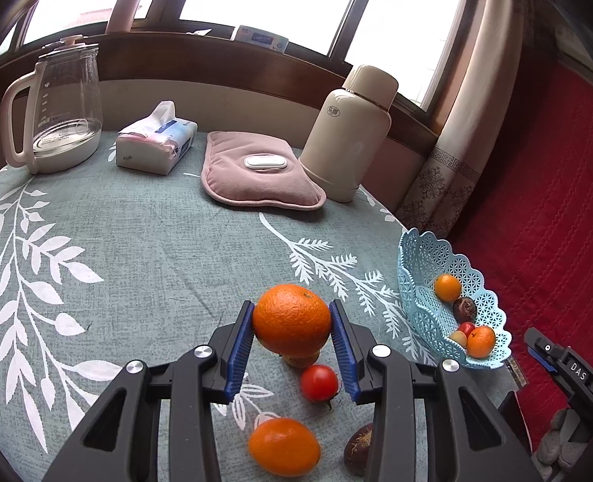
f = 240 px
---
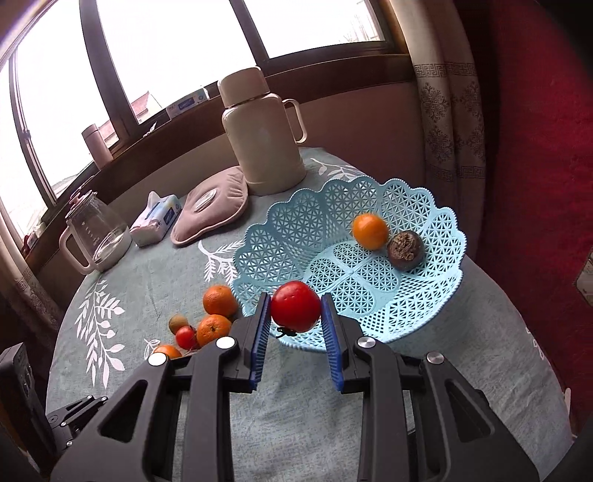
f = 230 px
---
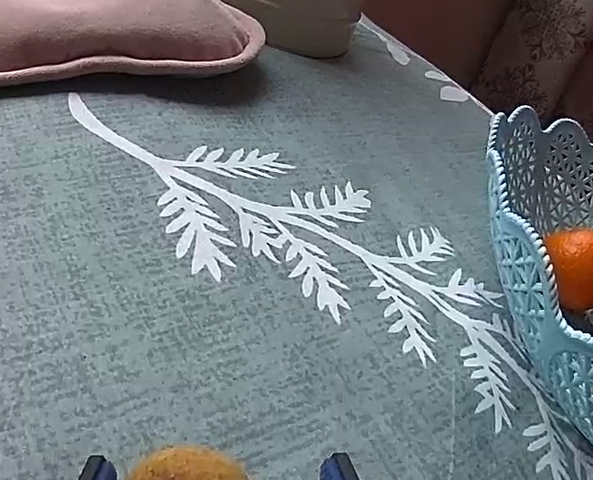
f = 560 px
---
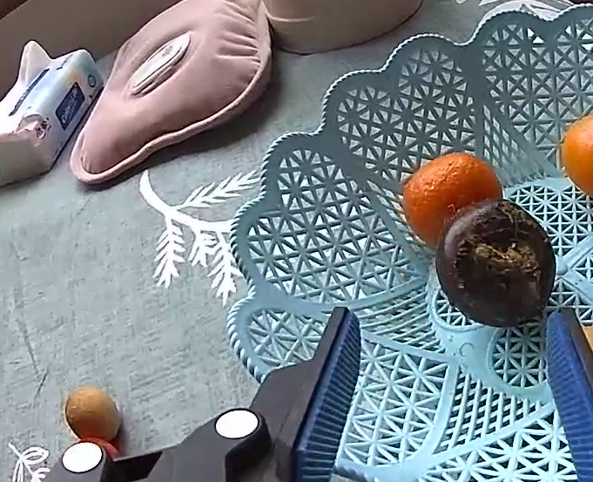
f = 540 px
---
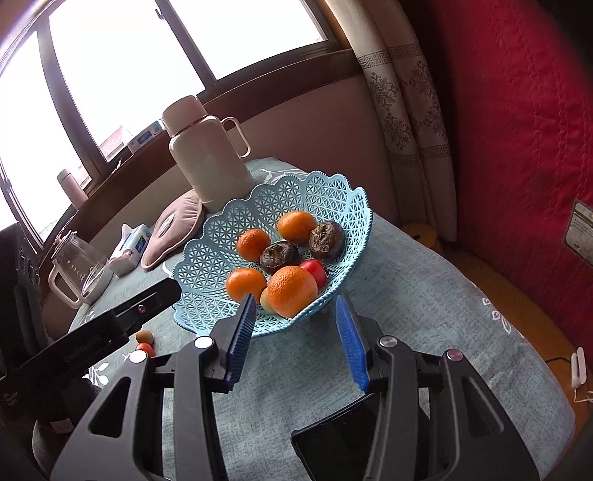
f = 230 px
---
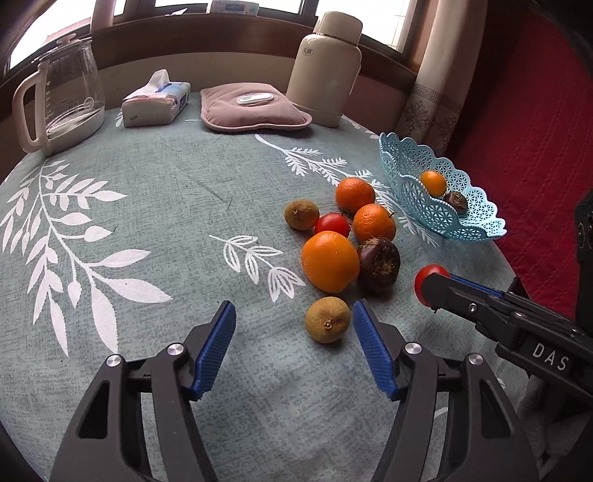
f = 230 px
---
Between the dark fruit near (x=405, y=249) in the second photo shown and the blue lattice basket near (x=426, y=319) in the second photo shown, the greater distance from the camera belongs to the dark fruit.
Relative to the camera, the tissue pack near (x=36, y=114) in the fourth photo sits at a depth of forty-two centimetres.
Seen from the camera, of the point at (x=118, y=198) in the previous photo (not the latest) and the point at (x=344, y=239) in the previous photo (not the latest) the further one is the point at (x=118, y=198) in the previous photo (not the latest).
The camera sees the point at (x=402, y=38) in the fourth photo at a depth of thirty-five centimetres.
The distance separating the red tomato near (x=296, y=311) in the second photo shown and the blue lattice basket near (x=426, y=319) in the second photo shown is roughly eight centimetres.
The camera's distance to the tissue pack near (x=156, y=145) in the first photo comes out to twenty-five centimetres.
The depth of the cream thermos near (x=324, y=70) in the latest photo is thirty-two centimetres.
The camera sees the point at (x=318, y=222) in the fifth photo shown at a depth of twenty-six centimetres.
